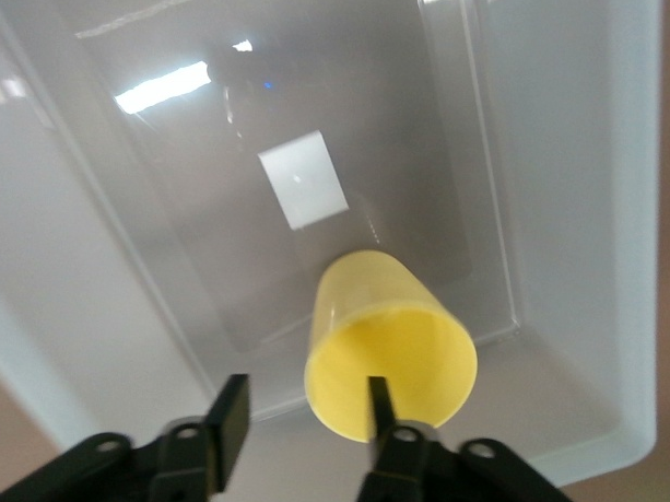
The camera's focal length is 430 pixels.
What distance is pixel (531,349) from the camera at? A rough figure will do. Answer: roughly 26 cm
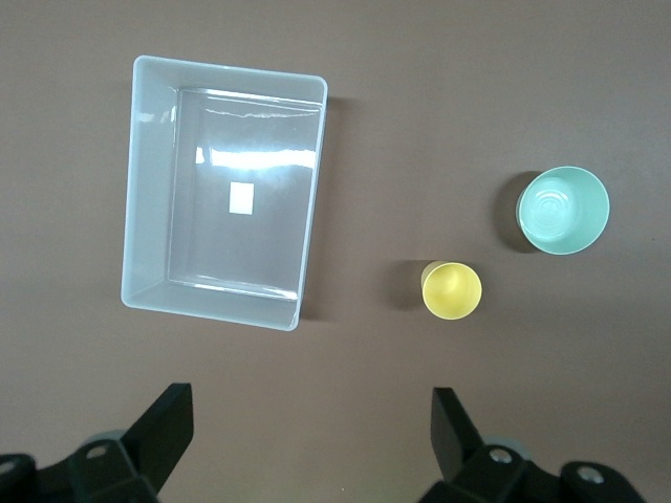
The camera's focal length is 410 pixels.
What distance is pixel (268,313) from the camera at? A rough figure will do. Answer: roughly 57 cm
